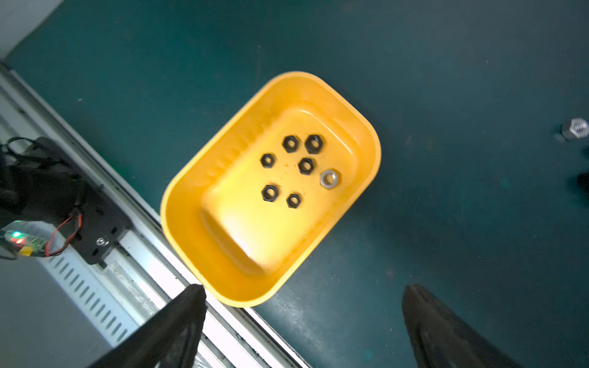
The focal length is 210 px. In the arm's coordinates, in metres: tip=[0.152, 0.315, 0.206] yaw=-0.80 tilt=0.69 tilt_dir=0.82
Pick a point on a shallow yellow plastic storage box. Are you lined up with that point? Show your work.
Shallow yellow plastic storage box: at (242, 239)
Spot straight below the gripper: (304, 260)
Gap right in the image ≈ -0.087 m
Gap up in the image ≈ 0.018 m
Image right, in the arm's axes = (cos(yaw), sin(yaw)) = (cos(-0.80), sin(-0.80)) = (0.697, -0.717)
Image up, in the arm's axes = (-sin(yaw), cos(yaw)) = (0.717, 0.697)
Move = gap right × image right + gap up × image up = -0.087 × (0.697, -0.717) + 0.018 × (0.717, 0.697) = (-0.048, 0.075) m
Goal = tip + move = (0.152, 0.315) + (-0.048, 0.075) = (0.104, 0.390) m
Distance to move = √((-0.048)² + 0.075²) = 0.089 m
Lined up (within 0.02 m)? 0.089 ≥ 0.02, so no
